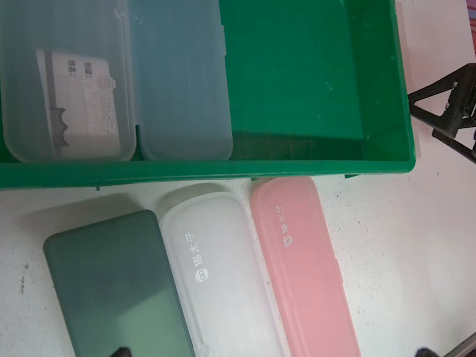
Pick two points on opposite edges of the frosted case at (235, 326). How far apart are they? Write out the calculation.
Actual span ≈ 7.3 cm
Opposite edges: (191, 339), (273, 316)
Span in the image = √((273 - 191)² + (339 - 316)²) = 85 px
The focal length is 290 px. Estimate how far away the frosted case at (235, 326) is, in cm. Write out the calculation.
Distance from the camera = focal length × actual span / span in the image = 290 × 7.3 / 85 = 24.9 cm
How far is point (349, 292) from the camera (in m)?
0.332
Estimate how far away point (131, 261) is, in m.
0.197
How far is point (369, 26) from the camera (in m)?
0.351
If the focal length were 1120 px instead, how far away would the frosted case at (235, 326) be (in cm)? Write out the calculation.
Distance from the camera = focal length × actual span / span in the image = 1120 × 7.3 / 85 = 96.2 cm
